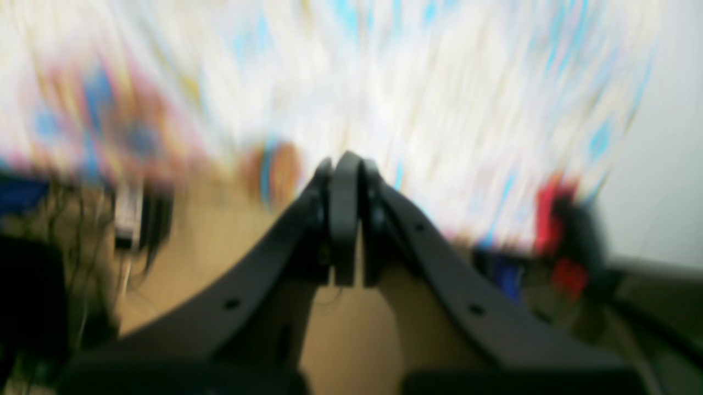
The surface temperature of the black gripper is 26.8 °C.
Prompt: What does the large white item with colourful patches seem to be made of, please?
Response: Probably fabric

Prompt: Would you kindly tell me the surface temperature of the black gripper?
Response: The surface temperature of the black gripper is 26.8 °C.

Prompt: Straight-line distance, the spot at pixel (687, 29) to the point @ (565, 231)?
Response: around 177 mm

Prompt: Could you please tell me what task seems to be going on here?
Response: The gripper seems to be handling or spreading out a patterned cloth.

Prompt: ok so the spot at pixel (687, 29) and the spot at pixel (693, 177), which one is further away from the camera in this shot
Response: the spot at pixel (693, 177)

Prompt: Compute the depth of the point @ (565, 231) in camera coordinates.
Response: around 216 mm

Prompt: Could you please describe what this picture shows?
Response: A very blurry view shows a dark gripper in front of a large white sheet with blue and orange patches, with a tan surface below, dark objects on the left and red and black objects on the right.

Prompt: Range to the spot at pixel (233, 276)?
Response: around 66 mm

